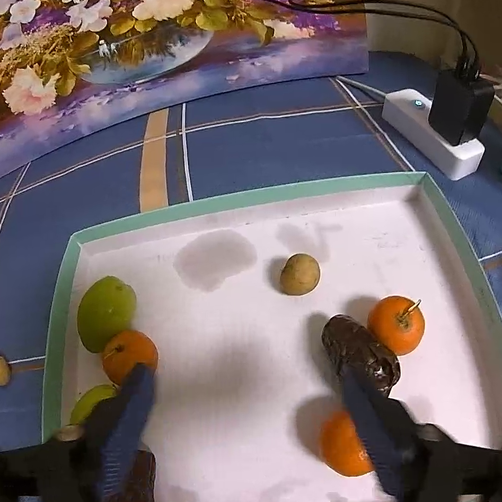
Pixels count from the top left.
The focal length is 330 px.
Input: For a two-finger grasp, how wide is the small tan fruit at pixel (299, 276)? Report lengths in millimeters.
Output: It measures about 25mm.
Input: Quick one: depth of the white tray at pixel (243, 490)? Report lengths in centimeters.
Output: 16.1cm.
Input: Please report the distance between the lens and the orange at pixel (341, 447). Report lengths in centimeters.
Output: The camera is 14.1cm from the orange at pixel (341, 447).
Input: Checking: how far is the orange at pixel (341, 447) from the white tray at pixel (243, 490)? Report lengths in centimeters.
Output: Around 6.5cm, point to point.
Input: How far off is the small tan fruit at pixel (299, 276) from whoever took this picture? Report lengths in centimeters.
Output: It's roughly 20.0cm from the lens.
